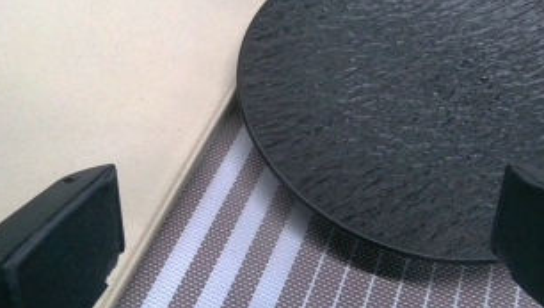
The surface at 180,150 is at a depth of 0.22 metres.
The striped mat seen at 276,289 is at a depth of 0.18 metres.
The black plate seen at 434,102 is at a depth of 0.22 metres.
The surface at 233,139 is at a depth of 0.22 metres.
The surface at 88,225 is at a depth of 0.08 metres.
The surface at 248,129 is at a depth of 0.20 metres.
